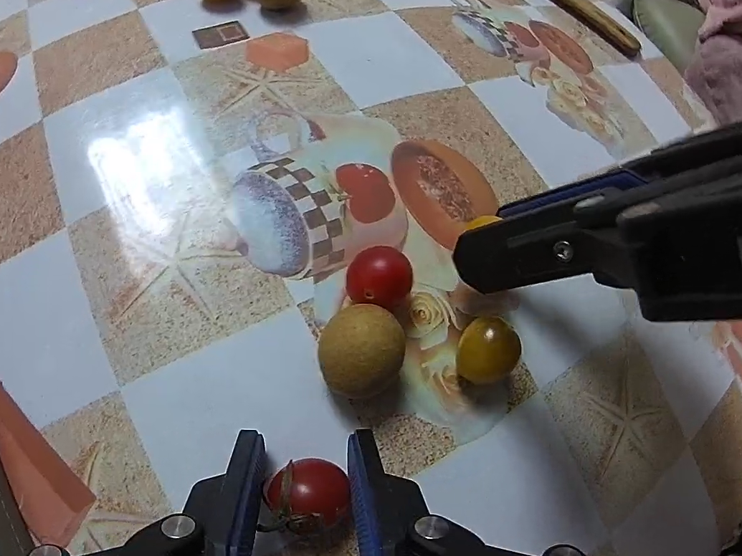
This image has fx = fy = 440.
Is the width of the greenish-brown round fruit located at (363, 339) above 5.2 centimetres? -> no
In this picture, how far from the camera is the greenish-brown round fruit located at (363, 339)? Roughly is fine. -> 12 centimetres
